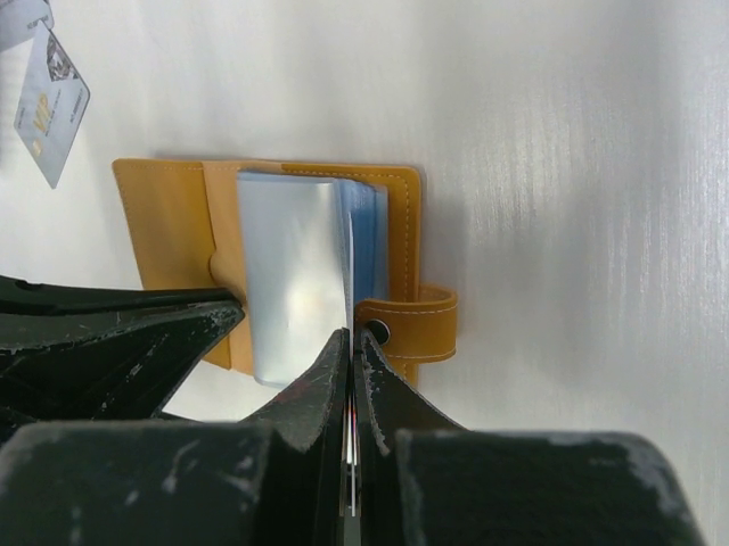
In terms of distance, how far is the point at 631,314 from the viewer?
0.415ft

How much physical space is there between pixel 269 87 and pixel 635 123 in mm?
127

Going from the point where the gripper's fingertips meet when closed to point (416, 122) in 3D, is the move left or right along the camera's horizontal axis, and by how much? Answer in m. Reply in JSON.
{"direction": "right", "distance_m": 0.021}

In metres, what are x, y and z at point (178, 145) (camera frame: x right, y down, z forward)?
(-0.088, -0.063, 0.211)

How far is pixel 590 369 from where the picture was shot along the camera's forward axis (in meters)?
0.137

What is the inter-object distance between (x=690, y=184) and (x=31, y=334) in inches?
7.88

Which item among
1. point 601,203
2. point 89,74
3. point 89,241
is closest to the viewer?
point 601,203

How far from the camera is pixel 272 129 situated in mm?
177

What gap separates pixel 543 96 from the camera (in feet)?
0.405

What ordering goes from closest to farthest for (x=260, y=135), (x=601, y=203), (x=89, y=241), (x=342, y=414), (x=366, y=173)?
(x=342, y=414) → (x=601, y=203) → (x=366, y=173) → (x=260, y=135) → (x=89, y=241)

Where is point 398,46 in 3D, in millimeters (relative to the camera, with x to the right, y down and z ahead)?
(11, -74, 142)

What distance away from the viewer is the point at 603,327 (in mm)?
132

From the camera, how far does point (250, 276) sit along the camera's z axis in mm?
185

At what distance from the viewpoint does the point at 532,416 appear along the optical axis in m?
0.152

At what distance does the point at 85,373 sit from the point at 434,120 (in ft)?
0.512

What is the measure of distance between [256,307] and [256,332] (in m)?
0.012

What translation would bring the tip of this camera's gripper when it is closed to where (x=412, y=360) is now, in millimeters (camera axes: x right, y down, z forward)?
(20, 8, 3)

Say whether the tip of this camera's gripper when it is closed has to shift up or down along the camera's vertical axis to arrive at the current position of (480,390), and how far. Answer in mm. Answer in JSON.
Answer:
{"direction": "down", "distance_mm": 21}

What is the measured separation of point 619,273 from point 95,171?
26.9cm

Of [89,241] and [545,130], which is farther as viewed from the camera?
[89,241]

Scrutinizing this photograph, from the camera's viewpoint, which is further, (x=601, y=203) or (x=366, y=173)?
(x=366, y=173)

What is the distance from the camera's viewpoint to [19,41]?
0.856ft

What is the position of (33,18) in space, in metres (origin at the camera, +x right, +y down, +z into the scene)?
(-0.184, -0.144, 0.247)

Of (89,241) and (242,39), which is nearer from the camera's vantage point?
(242,39)

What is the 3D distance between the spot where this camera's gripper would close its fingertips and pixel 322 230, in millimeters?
39

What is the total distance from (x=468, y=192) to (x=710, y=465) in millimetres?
106

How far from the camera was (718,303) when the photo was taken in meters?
0.115
